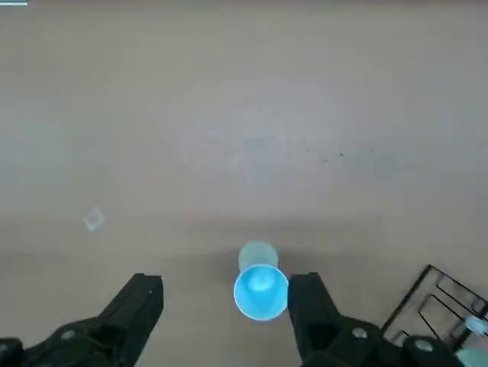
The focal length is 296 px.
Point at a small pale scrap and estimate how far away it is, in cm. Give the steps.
Pixel: (94, 218)
Endpoints: (85, 227), (101, 211)
Size in pixels = sqrt((101 - 85)^2 + (227 - 211)^2) = 23 px
Actual size ≈ 4.6 cm
Distance from the camera = focal length * actual size / size in pixels = 296 * 4.6 / 23 = 59.2 cm
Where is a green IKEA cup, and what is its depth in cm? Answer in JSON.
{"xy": [258, 253], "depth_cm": 50.1}
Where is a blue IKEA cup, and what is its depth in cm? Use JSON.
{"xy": [260, 290], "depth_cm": 49.0}
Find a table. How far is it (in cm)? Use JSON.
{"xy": [244, 115], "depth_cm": 54.7}
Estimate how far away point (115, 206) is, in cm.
56.7
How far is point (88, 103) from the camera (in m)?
0.559
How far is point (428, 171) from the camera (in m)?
0.538
